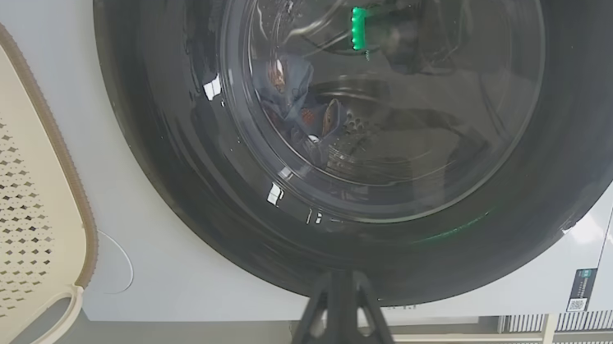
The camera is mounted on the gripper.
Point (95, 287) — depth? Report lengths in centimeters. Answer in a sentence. Point (95, 287) is at a depth of 56.9 centimeters.
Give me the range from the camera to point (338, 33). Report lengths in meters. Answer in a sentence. From where the picture was taken, point (338, 33) is about 0.442 meters away.
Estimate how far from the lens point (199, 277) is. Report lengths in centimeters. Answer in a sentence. In this image, the depth of point (199, 277) is roughly 52.9 centimeters.
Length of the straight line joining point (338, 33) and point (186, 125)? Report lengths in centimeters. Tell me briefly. Straight-line distance, point (338, 33) to point (186, 125): 18.1 centimeters.
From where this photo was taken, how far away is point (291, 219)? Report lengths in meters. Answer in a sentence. The depth of point (291, 219) is 0.449 meters.
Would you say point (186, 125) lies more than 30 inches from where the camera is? no
